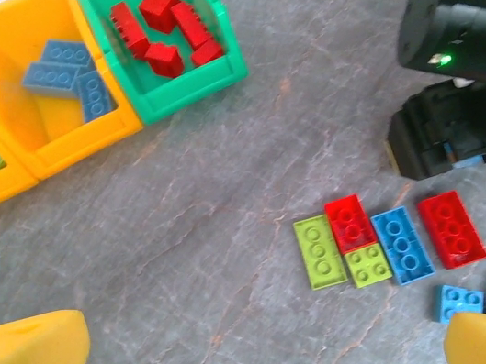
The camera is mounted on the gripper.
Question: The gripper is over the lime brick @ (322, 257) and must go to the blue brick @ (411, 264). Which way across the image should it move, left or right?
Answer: Right.

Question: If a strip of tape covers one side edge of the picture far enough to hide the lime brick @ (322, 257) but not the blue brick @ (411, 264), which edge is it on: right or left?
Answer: Left.

